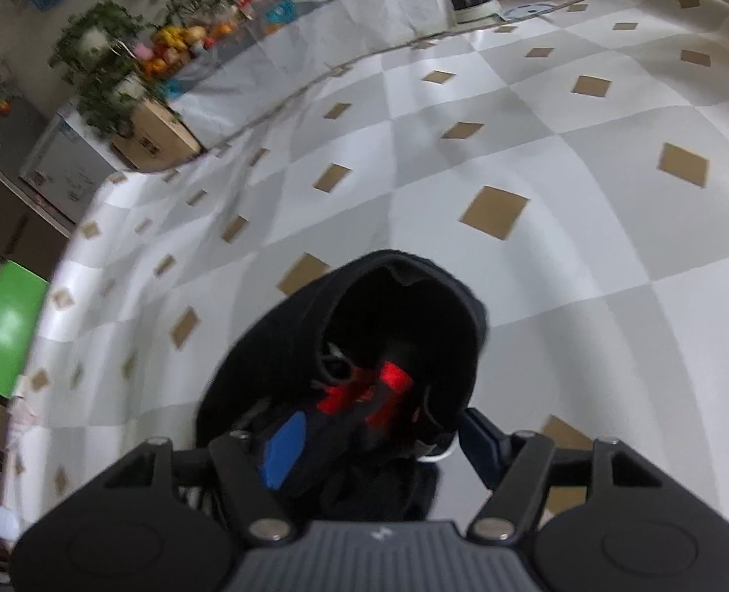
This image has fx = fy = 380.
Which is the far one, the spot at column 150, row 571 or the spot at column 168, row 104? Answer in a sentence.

The spot at column 168, row 104 is further.

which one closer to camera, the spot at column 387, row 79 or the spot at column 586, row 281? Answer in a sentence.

The closer one is the spot at column 586, row 281.

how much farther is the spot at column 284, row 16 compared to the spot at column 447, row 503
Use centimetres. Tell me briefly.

Close to 97.0 centimetres.

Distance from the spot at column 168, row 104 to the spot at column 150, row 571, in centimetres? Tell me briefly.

About 178.1 centimetres.

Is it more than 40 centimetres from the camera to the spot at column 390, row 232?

no

